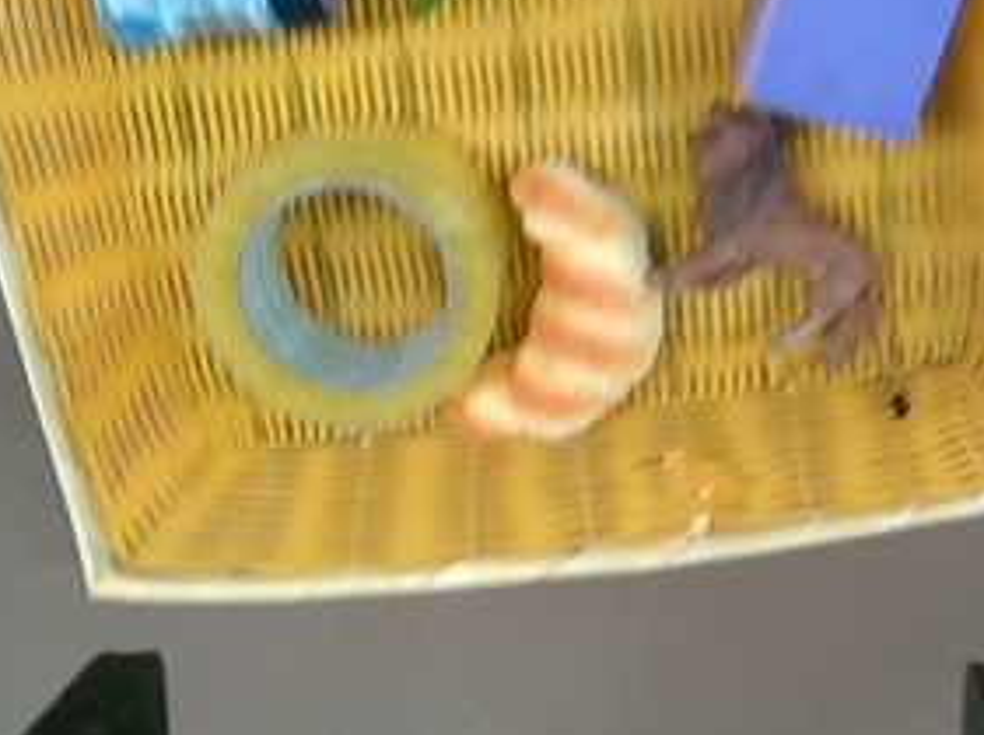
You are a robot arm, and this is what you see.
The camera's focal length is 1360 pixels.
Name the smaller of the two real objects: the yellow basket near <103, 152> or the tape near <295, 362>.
tape

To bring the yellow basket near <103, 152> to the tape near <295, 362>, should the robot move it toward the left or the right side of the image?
right

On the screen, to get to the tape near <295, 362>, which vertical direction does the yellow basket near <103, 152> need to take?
down

